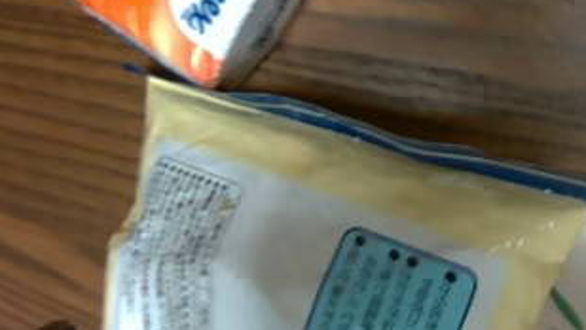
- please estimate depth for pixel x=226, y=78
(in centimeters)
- About 17.1 centimeters
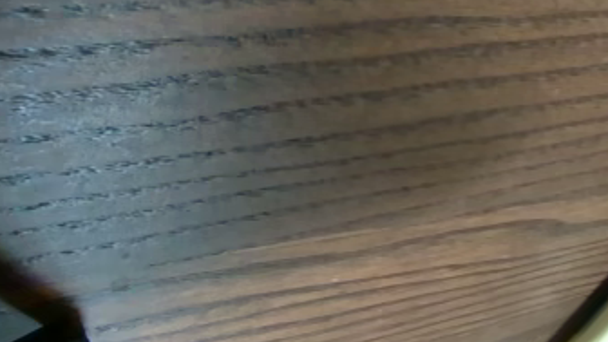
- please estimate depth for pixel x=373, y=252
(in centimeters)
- About 12.8 centimeters
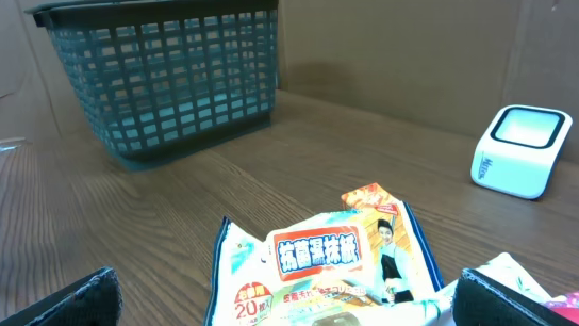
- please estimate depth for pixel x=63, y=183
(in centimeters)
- About 59.0 centimeters
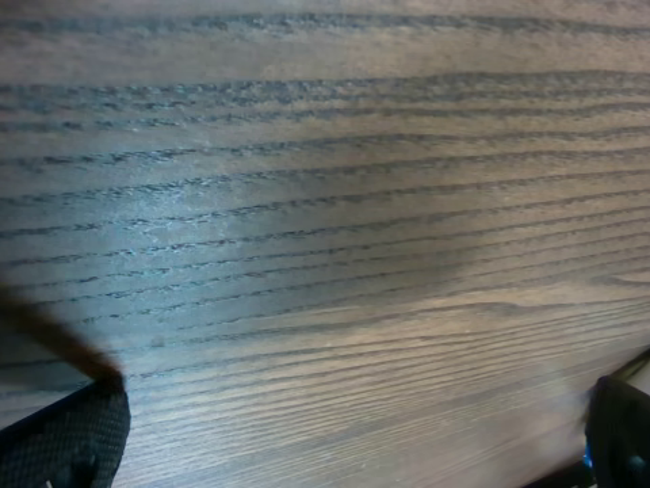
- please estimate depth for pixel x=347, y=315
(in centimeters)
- About 11.6 centimeters
